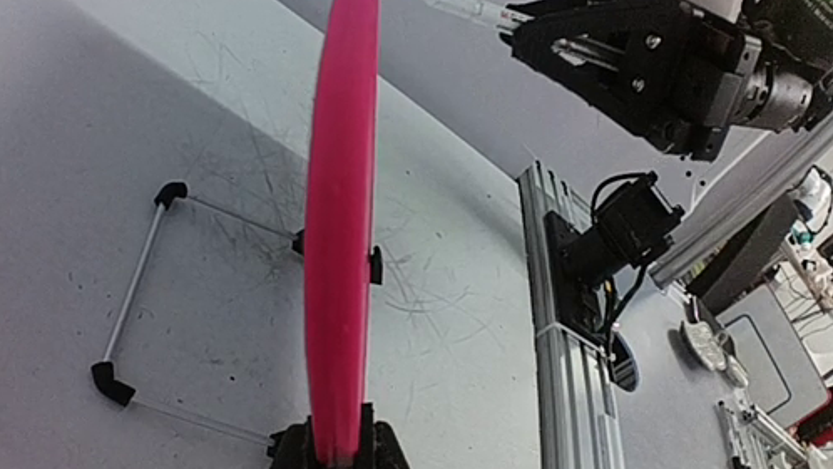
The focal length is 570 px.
gripper translation to the board located at (345,146): 0 millimeters to the left, 61 millimeters up, 7 millimeters back
